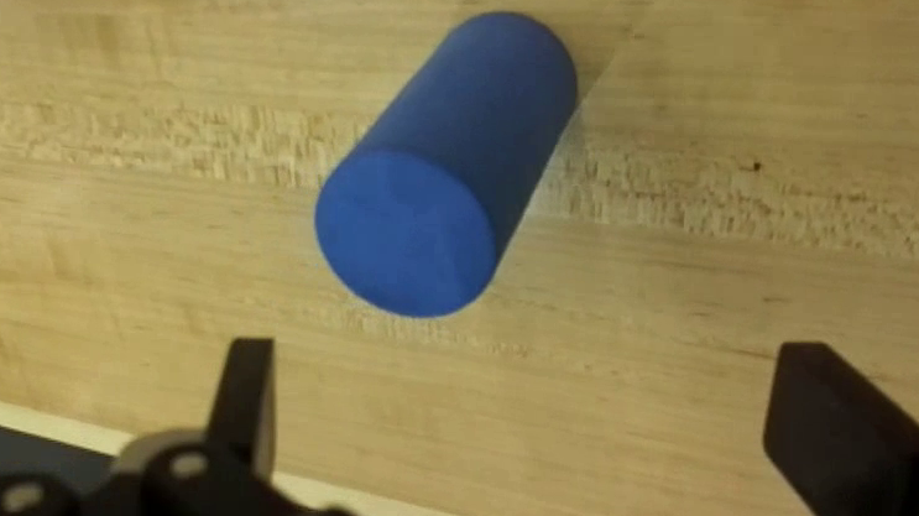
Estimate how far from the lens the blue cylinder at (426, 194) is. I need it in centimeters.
about 16.4 centimeters
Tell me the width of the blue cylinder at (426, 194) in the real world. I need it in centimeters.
about 3.4 centimeters
